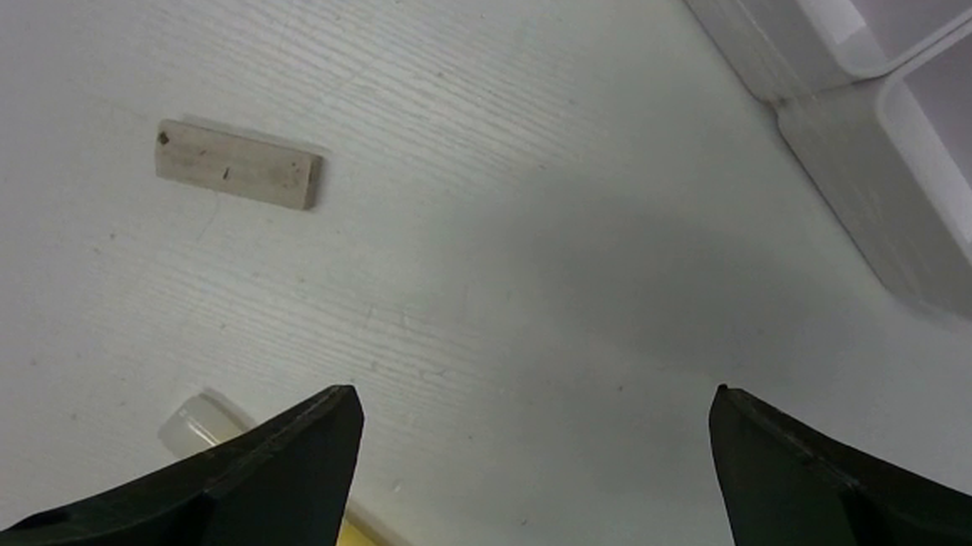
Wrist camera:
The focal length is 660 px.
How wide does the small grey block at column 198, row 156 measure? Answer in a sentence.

Width-wise, the small grey block at column 198, row 156 comes in at 0.8 in.

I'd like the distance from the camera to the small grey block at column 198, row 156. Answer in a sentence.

Measured from the camera, the small grey block at column 198, row 156 is 9.0 in away.

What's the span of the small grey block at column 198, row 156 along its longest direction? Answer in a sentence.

The real-world length of the small grey block at column 198, row 156 comes to approximately 2.2 in.

